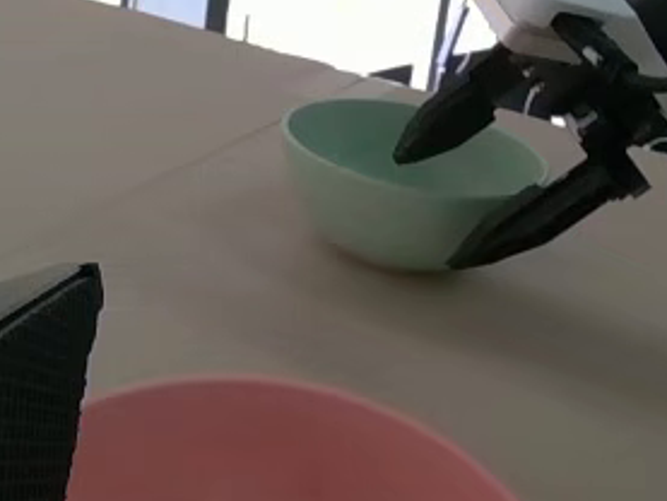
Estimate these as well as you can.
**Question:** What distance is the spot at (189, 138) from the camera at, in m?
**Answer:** 0.577 m

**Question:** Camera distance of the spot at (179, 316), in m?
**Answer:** 0.392 m

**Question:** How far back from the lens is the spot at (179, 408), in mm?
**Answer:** 271 mm

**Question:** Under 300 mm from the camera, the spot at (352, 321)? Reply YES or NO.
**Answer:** NO

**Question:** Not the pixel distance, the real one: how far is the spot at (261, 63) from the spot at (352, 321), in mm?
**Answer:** 401 mm

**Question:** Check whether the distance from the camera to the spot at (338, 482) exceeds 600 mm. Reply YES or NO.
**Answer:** NO

